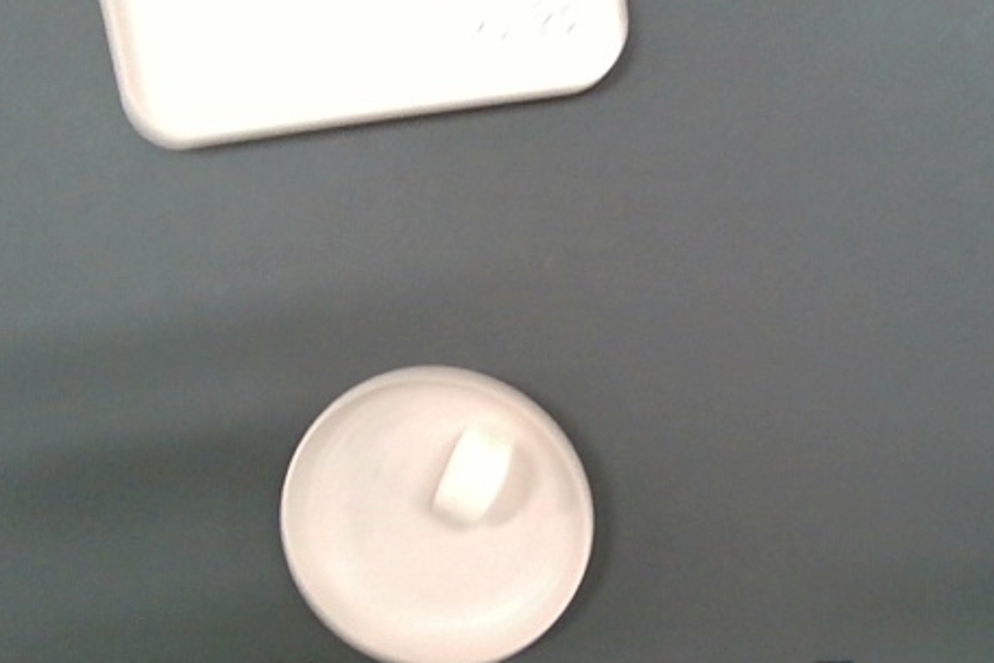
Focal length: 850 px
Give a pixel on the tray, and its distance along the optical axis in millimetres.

<343, 1>, 504 millimeters

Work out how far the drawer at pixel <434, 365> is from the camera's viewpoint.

The camera can't see the drawer from here.

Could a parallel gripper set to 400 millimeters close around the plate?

Yep.

